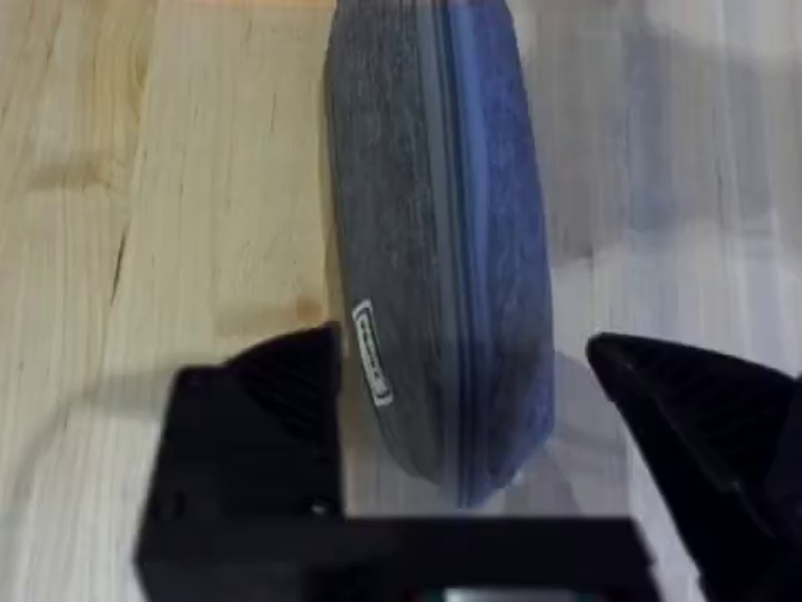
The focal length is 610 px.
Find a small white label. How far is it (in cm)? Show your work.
Location: (361, 315)
Edges: (359, 303), (383, 405)
Span in the image = sqrt((383 - 359)^2 + (405 - 303)^2) = 105 px
Real span: about 3.9 cm
Distance from the camera = focal length * real span / span in the image = 610 * 3.9 / 105 = 22.7 cm
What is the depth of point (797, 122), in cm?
29.8
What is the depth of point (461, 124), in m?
0.192
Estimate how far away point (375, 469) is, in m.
0.252
